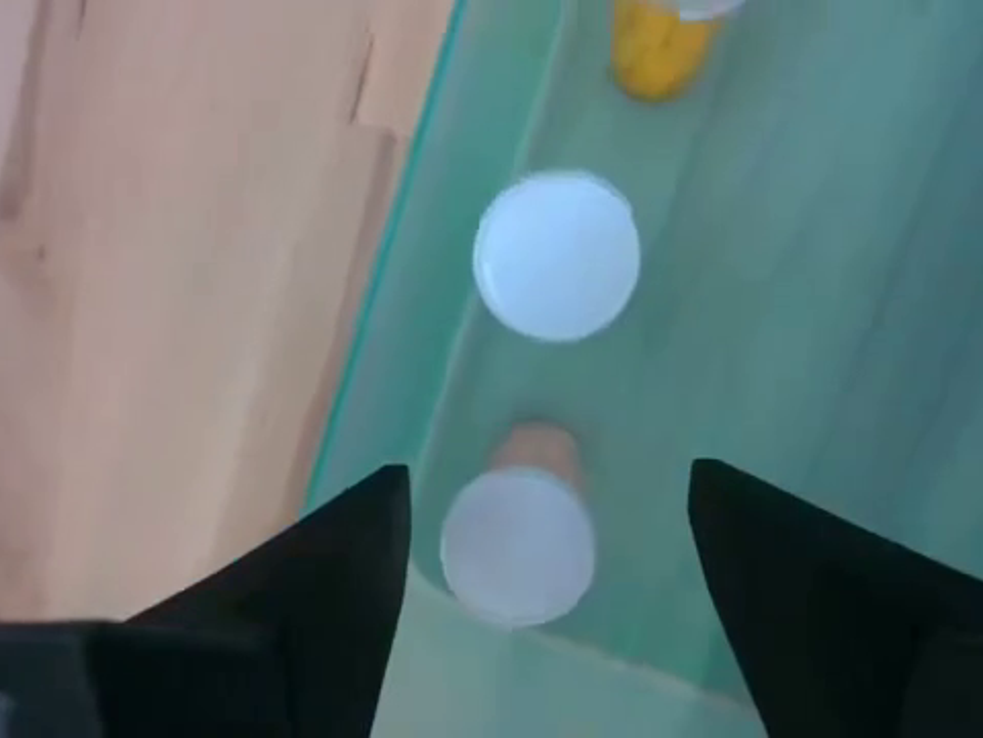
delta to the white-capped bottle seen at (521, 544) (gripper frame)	left by 0.4 centimeters, down by 0.9 centimeters, back by 0.2 centimeters
